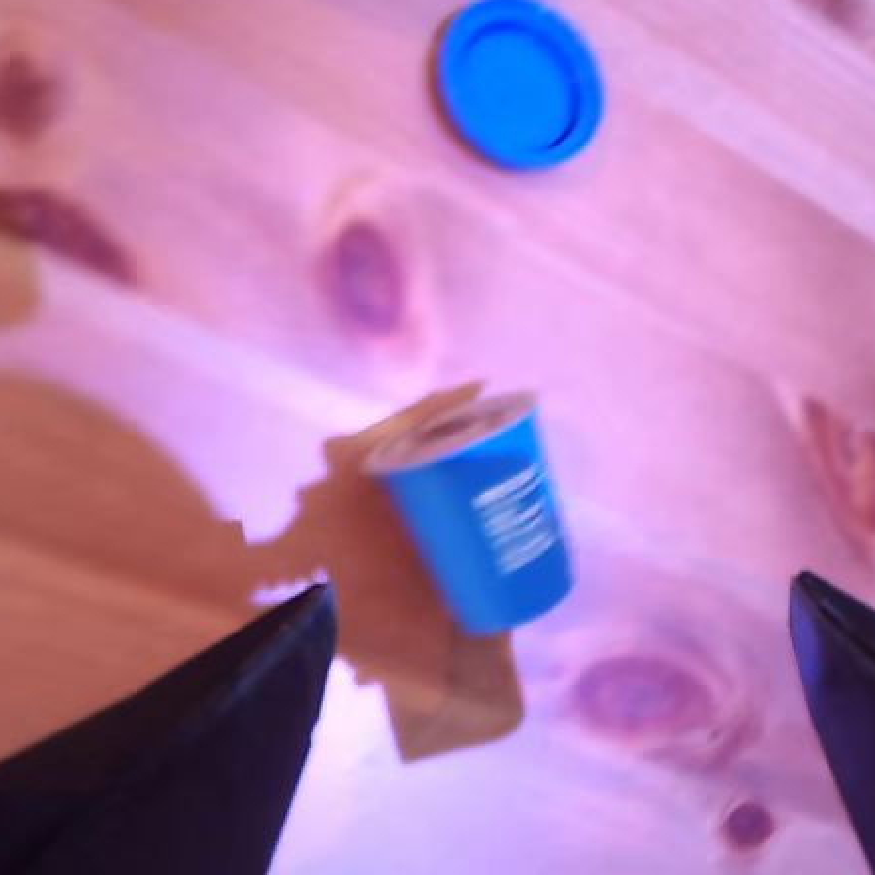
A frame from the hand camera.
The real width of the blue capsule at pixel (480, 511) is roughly 3 cm.
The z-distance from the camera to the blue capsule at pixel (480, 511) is 15 cm.
